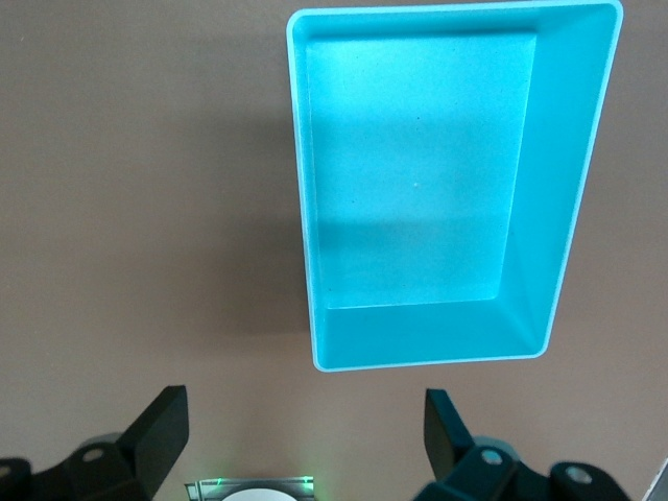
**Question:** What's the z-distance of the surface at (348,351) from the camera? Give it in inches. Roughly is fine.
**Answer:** It's about 17 in away.

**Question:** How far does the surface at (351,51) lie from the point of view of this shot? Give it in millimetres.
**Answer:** 377 mm.

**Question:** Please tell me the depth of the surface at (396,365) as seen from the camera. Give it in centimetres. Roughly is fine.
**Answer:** Roughly 41 cm.

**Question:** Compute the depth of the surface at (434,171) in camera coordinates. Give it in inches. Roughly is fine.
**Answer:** I'd estimate 17 in.

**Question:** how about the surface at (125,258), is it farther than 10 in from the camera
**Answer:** yes

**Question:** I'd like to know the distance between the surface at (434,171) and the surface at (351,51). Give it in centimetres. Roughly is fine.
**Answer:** Close to 15 cm.

